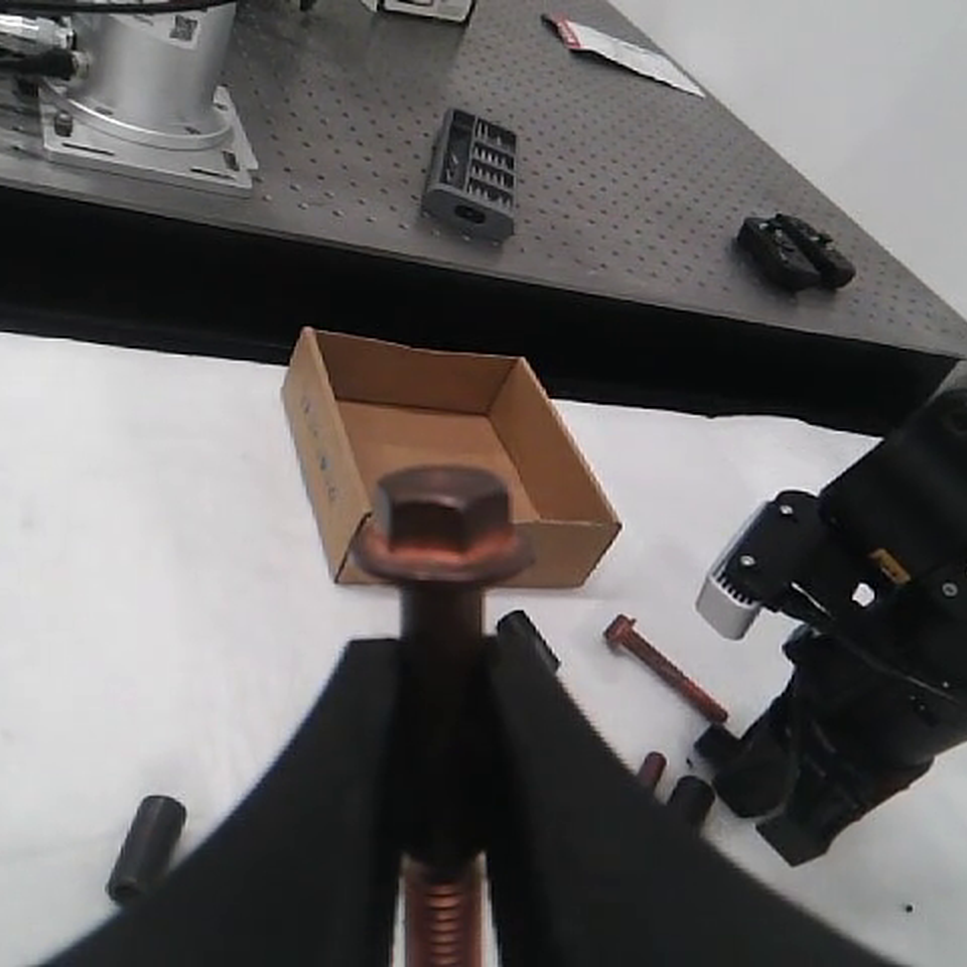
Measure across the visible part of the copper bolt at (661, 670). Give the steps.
Physical size ~ 7.1 cm
Edge pixels: (612, 623), (717, 723)
Size in pixels = sqrt((717 - 612)**2 + (723 - 623)**2) = 145 px
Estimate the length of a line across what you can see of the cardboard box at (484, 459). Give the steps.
Physical size ~ 16.1 cm
Edge pixels: (299, 454), (585, 463)
Size in pixels = sqrt((585 - 299)**2 + (463 - 454)**2) = 286 px
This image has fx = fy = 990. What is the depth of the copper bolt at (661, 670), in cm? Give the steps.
Depth = focal length * physical size / size in pixels = 990 * 7.1 / 145 = 48.5 cm
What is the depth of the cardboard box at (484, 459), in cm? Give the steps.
Depth = focal length * physical size / size in pixels = 990 * 16.1 / 286 = 55.7 cm
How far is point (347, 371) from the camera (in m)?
0.590
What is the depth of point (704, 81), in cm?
136.4
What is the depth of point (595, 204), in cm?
86.3
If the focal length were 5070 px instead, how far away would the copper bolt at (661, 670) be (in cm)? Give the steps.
Depth = focal length * physical size / size in pixels = 5070 * 7.1 / 145 = 248.3 cm
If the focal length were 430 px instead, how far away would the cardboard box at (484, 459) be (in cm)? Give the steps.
Depth = focal length * physical size / size in pixels = 430 * 16.1 / 286 = 24.2 cm
